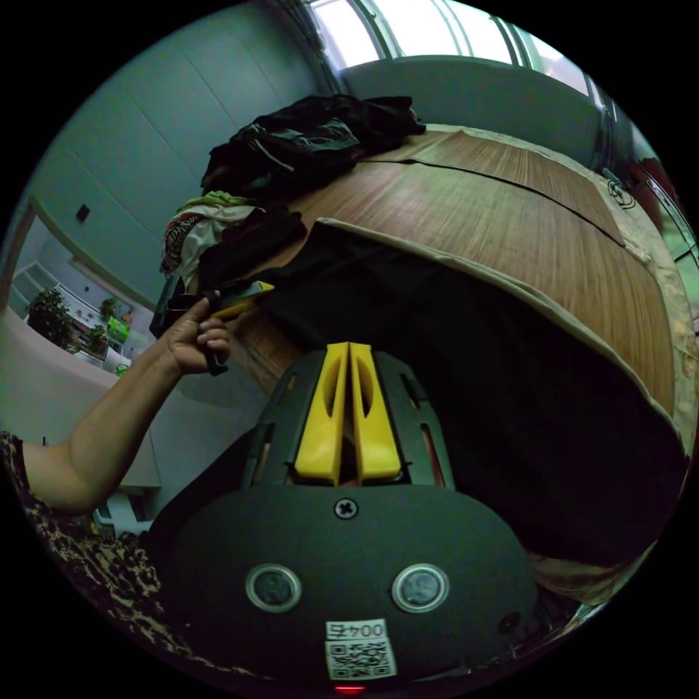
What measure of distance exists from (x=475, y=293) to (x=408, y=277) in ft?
0.318

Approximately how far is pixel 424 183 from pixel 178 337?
0.618 metres

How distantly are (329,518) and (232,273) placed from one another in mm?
533

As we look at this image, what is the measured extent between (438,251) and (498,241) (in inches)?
4.90

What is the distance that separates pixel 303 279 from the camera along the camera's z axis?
340 mm

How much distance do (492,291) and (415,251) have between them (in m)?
0.133

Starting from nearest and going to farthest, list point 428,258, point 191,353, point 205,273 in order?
point 191,353
point 428,258
point 205,273

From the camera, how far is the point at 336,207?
43.2 cm

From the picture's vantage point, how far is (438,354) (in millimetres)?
217

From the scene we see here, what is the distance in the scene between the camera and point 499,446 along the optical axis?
0.161m

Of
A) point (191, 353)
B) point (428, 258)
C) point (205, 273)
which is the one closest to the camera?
point (191, 353)

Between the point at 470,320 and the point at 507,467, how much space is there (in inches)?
6.80

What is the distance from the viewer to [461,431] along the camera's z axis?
0.181 metres

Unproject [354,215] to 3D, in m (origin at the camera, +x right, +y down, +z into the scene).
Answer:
(0.006, -0.313, 0.394)

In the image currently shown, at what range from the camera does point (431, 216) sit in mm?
334

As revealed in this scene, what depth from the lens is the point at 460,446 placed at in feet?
0.576

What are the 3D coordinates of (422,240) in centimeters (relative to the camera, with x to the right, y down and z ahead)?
(12.5, -20.3, 31.5)

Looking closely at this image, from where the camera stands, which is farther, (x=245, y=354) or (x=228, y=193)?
(x=228, y=193)

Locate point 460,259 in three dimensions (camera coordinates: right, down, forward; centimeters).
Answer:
(17.5, -15.4, 28.0)

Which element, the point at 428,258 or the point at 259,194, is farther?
the point at 259,194

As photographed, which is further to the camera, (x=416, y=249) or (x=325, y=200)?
(x=325, y=200)

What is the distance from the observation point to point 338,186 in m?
0.483

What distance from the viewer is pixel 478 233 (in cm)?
29.0
